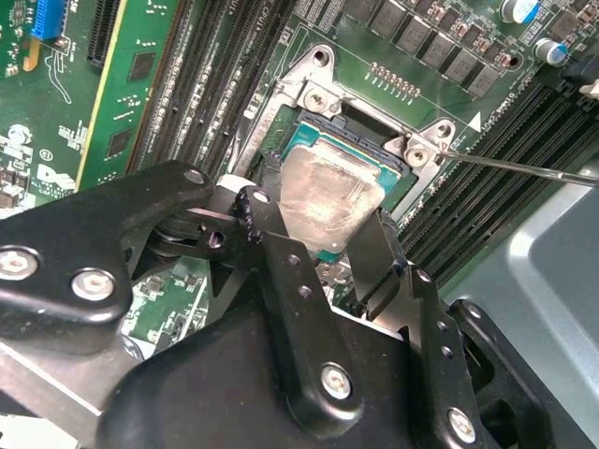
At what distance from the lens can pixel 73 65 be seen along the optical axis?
13.4cm

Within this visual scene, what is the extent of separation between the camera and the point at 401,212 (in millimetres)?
166

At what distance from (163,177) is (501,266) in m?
0.16

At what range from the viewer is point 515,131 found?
0.14m

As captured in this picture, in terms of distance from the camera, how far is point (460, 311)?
11.1 cm

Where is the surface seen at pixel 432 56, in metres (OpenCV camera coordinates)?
(0.046, -0.057, 0.126)

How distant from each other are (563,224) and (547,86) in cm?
6.2

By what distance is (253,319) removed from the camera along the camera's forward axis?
0.242 ft

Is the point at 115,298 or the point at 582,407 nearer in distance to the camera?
the point at 115,298

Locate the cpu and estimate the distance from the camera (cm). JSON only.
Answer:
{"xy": [332, 196], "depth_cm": 14.6}

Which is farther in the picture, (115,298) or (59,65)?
(59,65)

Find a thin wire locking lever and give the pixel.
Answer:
(524,167)

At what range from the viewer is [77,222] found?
0.07 meters

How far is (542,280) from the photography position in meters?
0.16

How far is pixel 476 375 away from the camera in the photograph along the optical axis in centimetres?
10.0

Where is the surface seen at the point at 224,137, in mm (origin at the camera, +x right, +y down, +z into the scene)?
(-29, -34, 147)

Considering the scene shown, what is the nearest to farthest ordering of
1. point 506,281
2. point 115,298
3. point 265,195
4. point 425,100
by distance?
point 115,298 → point 265,195 → point 425,100 → point 506,281

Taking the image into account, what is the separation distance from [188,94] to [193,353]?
0.11 metres

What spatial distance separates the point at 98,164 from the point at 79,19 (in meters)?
0.05
